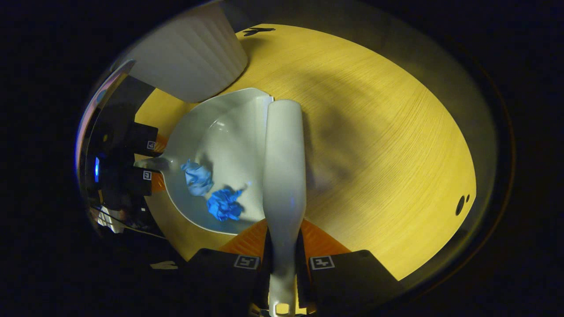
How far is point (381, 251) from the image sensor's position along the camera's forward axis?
0.14 m

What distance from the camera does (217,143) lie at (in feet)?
0.51

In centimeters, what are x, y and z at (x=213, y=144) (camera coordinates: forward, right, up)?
(15.6, -8.5, 2.5)

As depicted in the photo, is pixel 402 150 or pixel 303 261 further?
pixel 402 150

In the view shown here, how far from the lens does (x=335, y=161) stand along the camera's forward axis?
15.8cm

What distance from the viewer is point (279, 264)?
0.254 ft

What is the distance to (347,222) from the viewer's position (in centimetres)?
15.5

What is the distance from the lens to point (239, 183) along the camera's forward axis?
0.16 metres

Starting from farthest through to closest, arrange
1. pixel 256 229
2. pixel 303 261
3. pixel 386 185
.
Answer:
pixel 386 185
pixel 256 229
pixel 303 261

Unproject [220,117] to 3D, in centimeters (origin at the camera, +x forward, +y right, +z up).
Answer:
(15.6, -7.8, 6.3)

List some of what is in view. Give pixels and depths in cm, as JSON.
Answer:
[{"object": "dustpan", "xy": [224, 132], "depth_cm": 15.4}]

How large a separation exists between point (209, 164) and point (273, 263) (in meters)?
0.14

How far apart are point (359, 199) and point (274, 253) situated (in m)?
0.13

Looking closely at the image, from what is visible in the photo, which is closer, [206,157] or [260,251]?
[260,251]

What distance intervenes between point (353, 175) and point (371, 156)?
3.5 centimetres

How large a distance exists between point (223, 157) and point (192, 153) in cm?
5.4

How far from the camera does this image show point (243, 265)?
52 millimetres

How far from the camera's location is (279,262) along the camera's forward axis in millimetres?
78
